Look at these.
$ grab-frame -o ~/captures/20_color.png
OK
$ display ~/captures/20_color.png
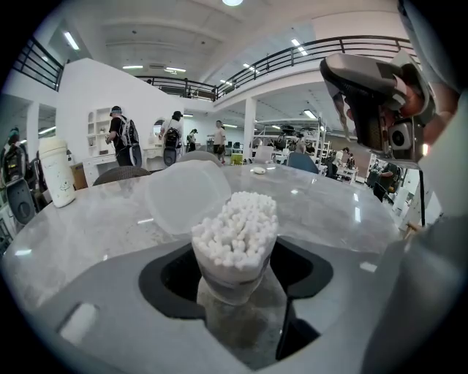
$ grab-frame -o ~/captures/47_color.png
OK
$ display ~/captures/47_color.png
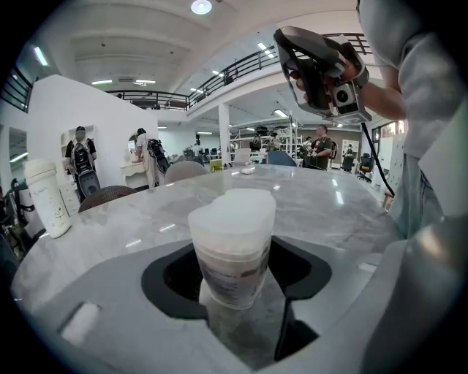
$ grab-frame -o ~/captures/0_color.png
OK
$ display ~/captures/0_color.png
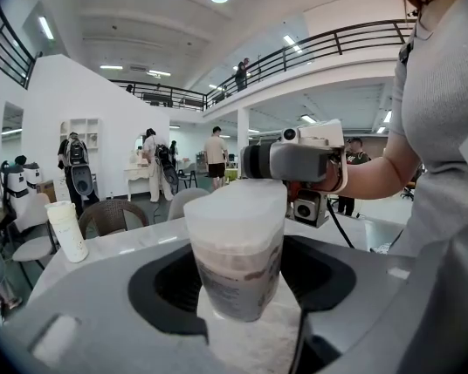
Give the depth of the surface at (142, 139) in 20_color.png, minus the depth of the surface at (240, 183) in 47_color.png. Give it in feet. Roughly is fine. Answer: 6 feet
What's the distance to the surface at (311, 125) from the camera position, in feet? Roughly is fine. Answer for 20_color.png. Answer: 7 feet
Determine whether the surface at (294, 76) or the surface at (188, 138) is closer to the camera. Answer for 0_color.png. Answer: the surface at (294, 76)
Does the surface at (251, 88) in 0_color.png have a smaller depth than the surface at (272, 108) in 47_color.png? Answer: yes
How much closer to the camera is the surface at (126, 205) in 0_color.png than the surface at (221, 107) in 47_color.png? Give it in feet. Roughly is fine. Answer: 7 feet
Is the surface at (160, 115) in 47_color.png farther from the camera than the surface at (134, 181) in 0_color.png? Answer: yes
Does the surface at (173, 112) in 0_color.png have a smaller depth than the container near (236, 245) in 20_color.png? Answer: no
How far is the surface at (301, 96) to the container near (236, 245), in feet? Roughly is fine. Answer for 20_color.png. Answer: 14 feet
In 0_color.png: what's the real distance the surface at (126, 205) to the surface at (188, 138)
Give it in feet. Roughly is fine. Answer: 17 feet
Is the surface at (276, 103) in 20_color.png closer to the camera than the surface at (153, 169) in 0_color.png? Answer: no
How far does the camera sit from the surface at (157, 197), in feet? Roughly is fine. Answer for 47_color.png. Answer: 1 foot
